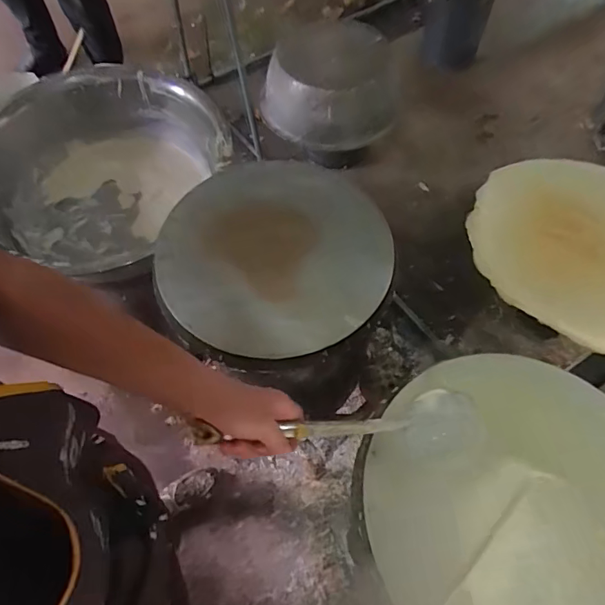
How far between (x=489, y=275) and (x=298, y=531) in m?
0.932

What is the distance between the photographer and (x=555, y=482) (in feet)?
1.913

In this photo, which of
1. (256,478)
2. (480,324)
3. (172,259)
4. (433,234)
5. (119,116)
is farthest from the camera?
(433,234)

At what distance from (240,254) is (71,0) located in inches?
57.29

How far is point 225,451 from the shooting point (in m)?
0.424

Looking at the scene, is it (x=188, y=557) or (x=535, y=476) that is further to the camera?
(x=188, y=557)

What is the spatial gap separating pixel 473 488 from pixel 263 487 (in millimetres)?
938

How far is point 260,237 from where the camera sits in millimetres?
819

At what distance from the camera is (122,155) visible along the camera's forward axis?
119.1 centimetres

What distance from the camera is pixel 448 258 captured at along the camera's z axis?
1.705 m

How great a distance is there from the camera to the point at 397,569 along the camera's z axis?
0.549 meters

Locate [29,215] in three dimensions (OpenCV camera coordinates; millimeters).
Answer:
(-631, -200, 1079)

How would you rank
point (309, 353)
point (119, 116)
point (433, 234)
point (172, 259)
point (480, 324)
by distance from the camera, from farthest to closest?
1. point (433, 234)
2. point (119, 116)
3. point (480, 324)
4. point (172, 259)
5. point (309, 353)

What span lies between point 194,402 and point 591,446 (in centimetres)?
53.1

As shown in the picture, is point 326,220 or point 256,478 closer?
point 326,220

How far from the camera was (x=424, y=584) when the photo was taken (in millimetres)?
532

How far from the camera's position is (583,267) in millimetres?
768

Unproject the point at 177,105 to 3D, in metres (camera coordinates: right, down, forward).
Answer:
(-0.300, -0.473, 1.122)

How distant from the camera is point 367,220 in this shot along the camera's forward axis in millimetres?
785

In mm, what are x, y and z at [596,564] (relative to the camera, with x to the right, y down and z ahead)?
(344, 306, 547)

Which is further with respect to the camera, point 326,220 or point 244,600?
point 244,600

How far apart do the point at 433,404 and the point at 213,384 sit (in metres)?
0.294

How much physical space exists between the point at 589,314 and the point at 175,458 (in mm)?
1236
